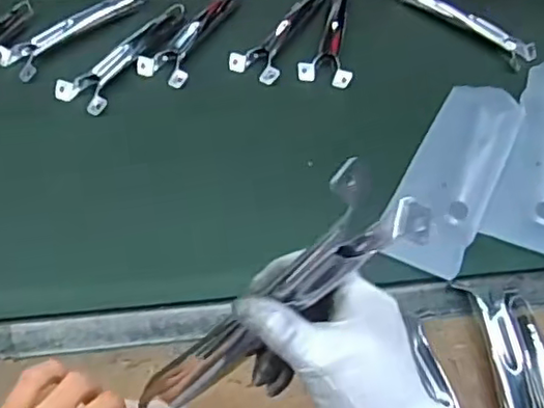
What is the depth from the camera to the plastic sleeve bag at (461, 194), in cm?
69.7
